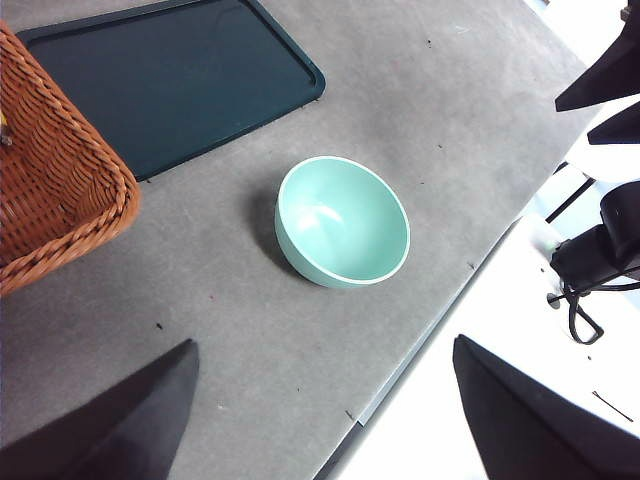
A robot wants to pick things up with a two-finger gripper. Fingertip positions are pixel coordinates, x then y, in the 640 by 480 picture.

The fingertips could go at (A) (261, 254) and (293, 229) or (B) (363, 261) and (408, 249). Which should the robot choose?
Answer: A

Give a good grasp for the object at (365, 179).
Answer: [[348, 237], [409, 283]]

